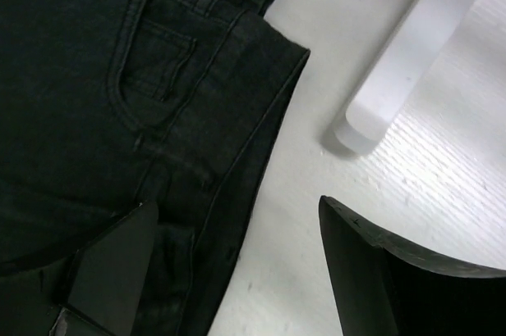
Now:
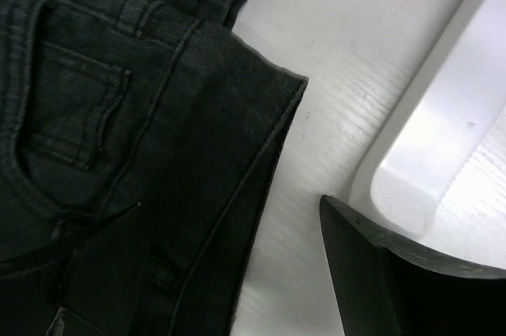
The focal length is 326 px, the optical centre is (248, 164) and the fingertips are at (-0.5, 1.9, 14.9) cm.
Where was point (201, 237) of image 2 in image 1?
[234, 153]
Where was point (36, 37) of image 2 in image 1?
[142, 13]
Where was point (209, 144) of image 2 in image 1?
[244, 88]
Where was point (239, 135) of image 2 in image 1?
[265, 83]
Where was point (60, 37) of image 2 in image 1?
[153, 15]
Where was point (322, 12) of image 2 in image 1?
[321, 12]
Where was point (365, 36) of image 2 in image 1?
[347, 28]
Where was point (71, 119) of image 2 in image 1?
[155, 67]
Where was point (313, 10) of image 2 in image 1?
[315, 10]
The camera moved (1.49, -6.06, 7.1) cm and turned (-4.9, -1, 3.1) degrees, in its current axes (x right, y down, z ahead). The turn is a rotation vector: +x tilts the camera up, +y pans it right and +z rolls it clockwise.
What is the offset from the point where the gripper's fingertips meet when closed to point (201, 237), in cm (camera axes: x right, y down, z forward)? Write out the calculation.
Match in image 1: (234, 153)
Lens distortion: small
Corrected for the turn = (234, 153) rotated by (4.9, 1, -3.1) degrees = (238, 126)
Disparity in y = 126 - 237 = -111 px
Pixels from centre = 126 - 164 = -38 px
Depth = (focal length × move down - pixels from centre × move ahead) / disparity = (326 × (-6.06) - (-38) × 7.1) / (-111) = (-1975.56 - (-269.8)) / (-111) = -1705.76 / (-111) = 15.4 cm
Right of the camera = (x - centre x) × depth / focal length = (201 - 248) × 15.4 / 326 = -2.2 cm
Down from the camera = (y - centre y) × depth / focal length = (237 - 164) × 15.4 / 326 = 3.4 cm
From the fingertips = (right, down, depth) - fingertips = (-2.2, 3.4, 15.4) - (-0.5, 1.9, 14.9) = (-1.7, 1.5, 0.5) cm
Would closing now pinch that exact spot? maybe
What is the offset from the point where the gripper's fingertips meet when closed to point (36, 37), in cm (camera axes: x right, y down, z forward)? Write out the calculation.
Match in image 1: (142, 13)
Lens distortion: small
Corrected for the turn = (142, 13) rotated by (4.9, 1, -3.1) degrees = (135, -15)
Disparity in x = 135 - 36 = 99 px
Pixels from centre = 135 - 248 = -113 px
Depth = (focal length × move right - pixels from centre × move ahead) / disparity = (326 × 1.49 - (-113) × 7.1) / 99 = (485.74 - (-802.3)) / 99 = 1288.04 / 99 = 13.0 cm
Right of the camera ≈ -8.6 cm
Down from the camera ≈ -5.2 cm
From the fingertips = (right, down, depth) - fingertips = (-8.6, -5.2, 13.0) - (-0.5, 1.9, 14.9) = (-8.1, -7.1, -1.9) cm
Would closing now pinch that exact spot? no
